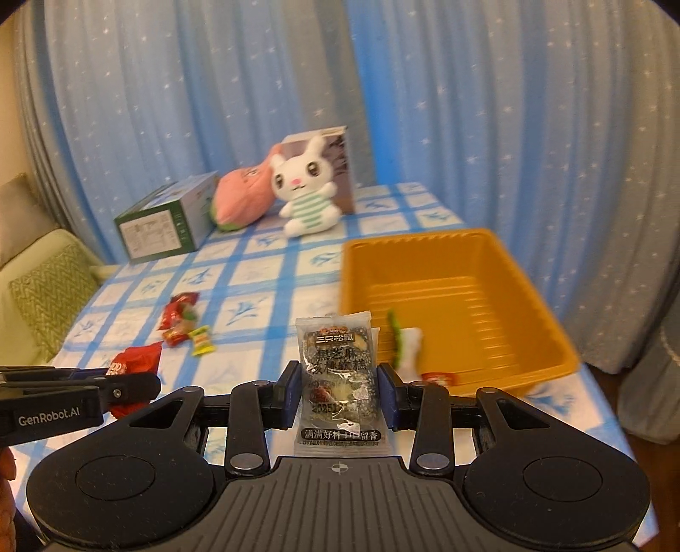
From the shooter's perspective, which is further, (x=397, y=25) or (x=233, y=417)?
(x=397, y=25)

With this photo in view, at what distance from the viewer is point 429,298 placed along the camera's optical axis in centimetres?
42.5

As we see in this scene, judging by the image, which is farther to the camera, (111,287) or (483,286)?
(111,287)

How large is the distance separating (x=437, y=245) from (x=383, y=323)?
5.53 inches

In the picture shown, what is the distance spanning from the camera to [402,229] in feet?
1.96

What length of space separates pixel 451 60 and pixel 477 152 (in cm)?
26.0

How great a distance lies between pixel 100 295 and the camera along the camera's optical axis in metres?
0.58

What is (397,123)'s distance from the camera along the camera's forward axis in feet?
2.54

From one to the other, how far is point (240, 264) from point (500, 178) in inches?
27.29

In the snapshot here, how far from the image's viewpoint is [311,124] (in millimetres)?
756

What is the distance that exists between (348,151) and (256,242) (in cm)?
27.2

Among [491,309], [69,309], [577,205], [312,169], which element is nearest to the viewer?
[491,309]

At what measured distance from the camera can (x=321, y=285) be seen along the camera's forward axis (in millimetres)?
488

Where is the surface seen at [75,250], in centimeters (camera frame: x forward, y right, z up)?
(106.7, -118.6, 19.6)

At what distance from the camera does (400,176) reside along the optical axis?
2.810 ft

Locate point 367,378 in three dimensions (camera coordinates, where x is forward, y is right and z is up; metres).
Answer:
(0.136, 0.013, -0.037)

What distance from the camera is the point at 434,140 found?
76.0 cm

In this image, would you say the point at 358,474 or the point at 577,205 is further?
the point at 577,205

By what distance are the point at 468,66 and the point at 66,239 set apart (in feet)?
5.66

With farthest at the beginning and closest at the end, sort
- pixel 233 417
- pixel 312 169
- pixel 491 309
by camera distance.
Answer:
pixel 312 169 > pixel 491 309 > pixel 233 417

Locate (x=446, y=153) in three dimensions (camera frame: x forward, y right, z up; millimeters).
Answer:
(765, 290, 377)

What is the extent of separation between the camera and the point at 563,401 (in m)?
0.25

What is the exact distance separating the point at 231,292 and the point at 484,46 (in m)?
0.82
